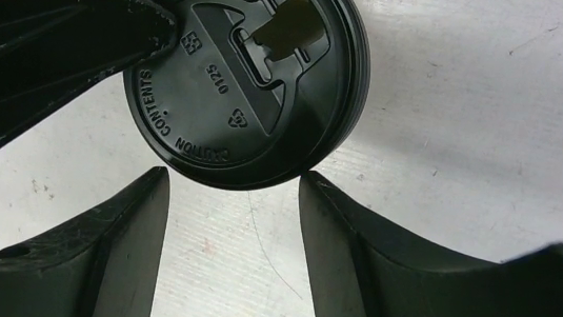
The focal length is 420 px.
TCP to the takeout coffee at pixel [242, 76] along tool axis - 0.8 inches.
